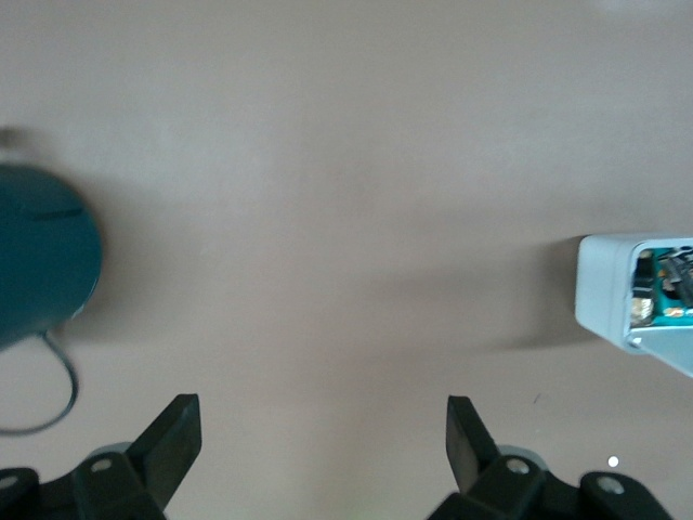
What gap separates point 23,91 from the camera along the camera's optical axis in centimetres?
55.4

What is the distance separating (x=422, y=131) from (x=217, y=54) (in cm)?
29.8

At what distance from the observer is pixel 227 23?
553 millimetres

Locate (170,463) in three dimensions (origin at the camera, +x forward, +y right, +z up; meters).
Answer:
(0.128, -0.055, -0.061)

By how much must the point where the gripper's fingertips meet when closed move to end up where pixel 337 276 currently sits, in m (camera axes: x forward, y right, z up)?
(0.457, -0.008, 0.044)

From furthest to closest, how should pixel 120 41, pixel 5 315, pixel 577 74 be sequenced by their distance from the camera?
1. pixel 577 74
2. pixel 120 41
3. pixel 5 315

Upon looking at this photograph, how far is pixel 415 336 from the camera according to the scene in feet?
2.116

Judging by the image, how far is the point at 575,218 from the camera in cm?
62.6

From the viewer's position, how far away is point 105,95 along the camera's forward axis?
560 mm

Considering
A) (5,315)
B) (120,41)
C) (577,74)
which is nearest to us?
(5,315)

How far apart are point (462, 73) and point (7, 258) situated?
1.934 ft

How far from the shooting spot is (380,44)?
569 mm

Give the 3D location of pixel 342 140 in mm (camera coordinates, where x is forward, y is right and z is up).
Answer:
(588, -10, 174)

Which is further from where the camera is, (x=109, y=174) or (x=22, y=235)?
(x=109, y=174)

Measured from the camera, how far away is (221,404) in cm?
64.7

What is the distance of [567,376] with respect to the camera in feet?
2.206

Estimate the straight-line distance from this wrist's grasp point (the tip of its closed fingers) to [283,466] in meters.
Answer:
0.579

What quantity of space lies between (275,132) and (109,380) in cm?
44.6

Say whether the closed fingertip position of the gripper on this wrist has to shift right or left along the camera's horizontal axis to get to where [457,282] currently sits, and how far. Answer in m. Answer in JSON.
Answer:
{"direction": "right", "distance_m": 0.173}

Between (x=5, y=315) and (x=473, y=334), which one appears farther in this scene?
(x=473, y=334)

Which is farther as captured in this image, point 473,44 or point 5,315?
point 473,44

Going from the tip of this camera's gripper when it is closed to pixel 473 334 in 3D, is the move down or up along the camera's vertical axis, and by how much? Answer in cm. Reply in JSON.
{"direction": "down", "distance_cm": 4.6}

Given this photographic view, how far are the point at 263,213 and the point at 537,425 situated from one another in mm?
554

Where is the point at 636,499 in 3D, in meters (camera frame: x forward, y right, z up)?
(0.092, 0.063, -0.052)

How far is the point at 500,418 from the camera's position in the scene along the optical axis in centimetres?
67.9

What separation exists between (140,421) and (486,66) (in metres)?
0.735

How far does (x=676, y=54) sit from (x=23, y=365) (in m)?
1.051
